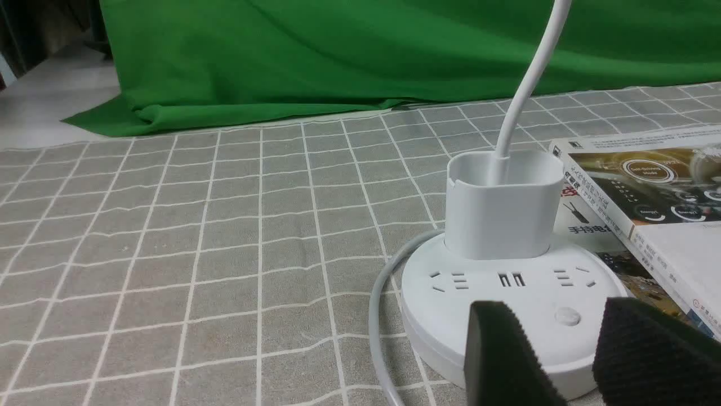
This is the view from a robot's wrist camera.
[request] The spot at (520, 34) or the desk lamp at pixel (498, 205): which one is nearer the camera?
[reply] The desk lamp at pixel (498, 205)
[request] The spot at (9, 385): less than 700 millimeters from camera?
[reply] Yes
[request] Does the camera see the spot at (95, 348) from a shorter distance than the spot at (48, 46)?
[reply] Yes
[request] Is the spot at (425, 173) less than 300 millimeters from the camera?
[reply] No
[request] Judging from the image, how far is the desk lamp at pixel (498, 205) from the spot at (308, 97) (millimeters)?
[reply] Roughly 422 millimeters
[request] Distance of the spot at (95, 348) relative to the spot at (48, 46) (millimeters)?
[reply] Roughly 909 millimeters
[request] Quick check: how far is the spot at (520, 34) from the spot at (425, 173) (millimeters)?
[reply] Roughly 275 millimeters
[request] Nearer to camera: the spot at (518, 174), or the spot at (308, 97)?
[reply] The spot at (518, 174)
